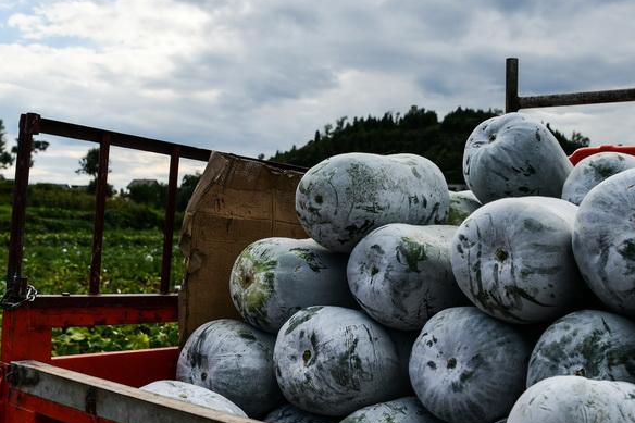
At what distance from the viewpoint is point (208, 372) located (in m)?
2.60

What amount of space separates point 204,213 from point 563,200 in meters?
1.44

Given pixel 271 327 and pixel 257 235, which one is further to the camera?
pixel 257 235

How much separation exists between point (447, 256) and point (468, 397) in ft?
1.81

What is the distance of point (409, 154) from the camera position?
303cm

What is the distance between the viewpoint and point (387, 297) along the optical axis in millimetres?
2382

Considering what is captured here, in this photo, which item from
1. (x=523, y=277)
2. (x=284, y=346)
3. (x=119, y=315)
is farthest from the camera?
(x=119, y=315)

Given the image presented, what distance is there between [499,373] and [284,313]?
0.88 meters

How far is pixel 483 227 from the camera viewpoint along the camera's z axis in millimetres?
2122

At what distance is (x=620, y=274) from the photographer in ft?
6.13

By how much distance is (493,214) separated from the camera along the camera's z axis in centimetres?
212

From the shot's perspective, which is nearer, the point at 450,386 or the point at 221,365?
the point at 450,386

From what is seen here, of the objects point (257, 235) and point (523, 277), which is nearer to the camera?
point (523, 277)

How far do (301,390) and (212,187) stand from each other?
1094 millimetres

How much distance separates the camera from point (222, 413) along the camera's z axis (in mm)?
1611

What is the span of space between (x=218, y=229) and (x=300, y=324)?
0.83 m

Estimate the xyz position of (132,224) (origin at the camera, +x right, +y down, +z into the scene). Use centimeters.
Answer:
(-1010, 72, 4059)

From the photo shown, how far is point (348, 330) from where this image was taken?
2394mm

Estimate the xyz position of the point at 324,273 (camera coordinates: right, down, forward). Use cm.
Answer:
(3, 23, 277)

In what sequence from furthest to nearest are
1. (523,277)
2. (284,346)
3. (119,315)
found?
(119,315), (284,346), (523,277)

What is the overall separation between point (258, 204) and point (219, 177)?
0.88ft

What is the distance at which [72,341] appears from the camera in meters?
7.47

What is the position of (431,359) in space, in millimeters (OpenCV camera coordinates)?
(333, 434, 2158)
